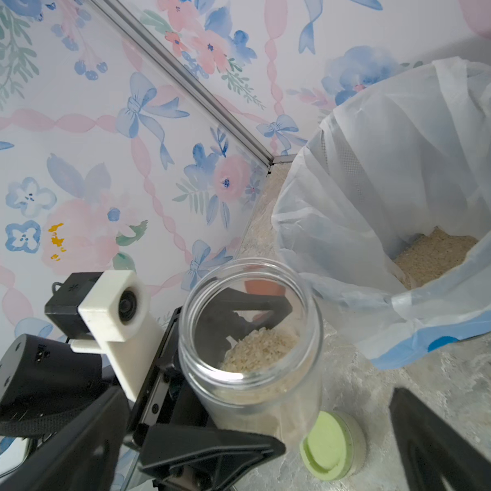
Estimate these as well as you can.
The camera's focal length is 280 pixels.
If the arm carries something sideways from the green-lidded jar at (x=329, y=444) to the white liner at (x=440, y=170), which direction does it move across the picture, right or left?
right
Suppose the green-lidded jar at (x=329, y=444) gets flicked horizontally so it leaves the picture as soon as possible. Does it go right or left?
right
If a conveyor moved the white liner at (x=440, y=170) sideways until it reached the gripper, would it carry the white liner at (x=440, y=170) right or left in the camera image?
left
